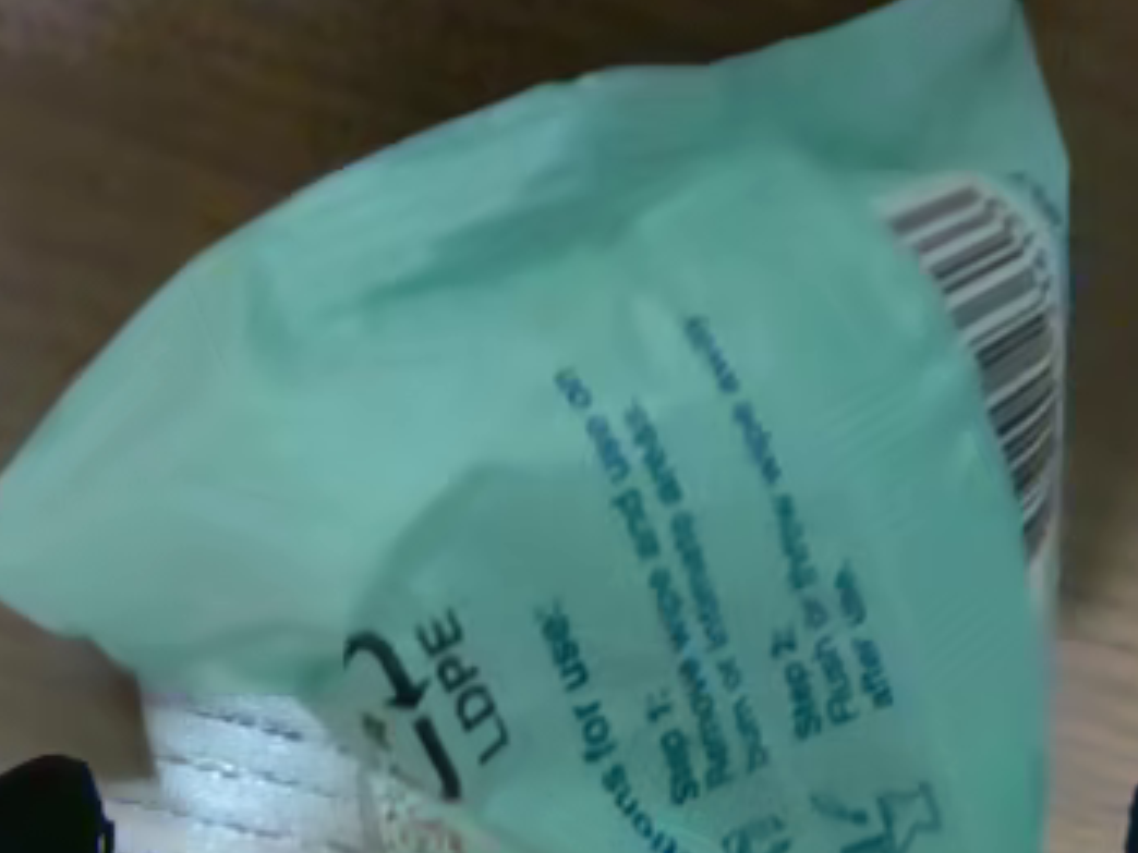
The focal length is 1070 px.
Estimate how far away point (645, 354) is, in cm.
5.9
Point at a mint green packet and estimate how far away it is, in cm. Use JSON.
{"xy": [551, 465], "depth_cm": 5.6}
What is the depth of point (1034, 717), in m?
0.069
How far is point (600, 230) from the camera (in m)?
0.063
